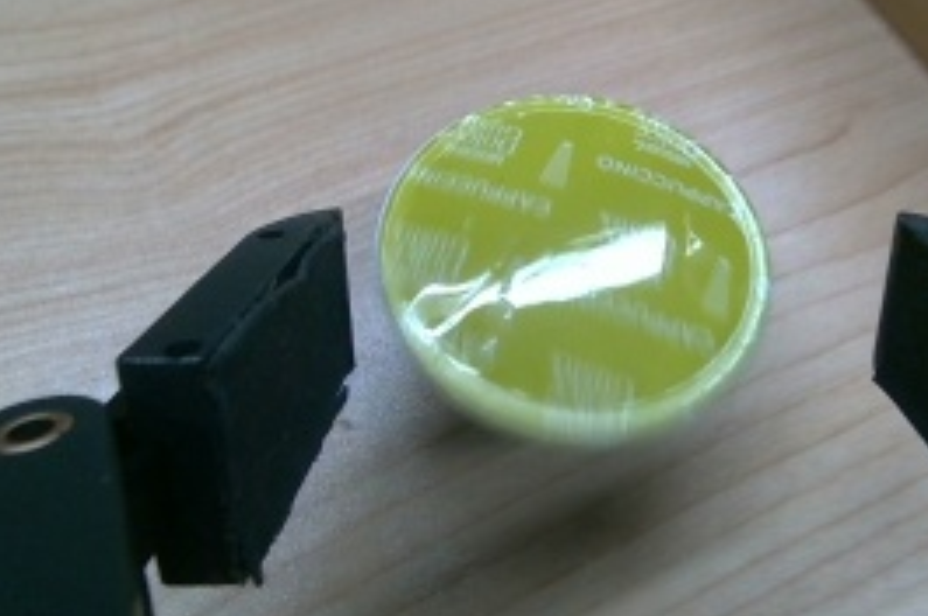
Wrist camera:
**what is distance of the yellow-green foil lid near [572, 250] to the camera
Give it in m. Round it.**
It's 0.10 m away.

**Does the yellow-green foil lid near [572, 250] measure less than 0.02 m from side to side? Return a boolean.**
false

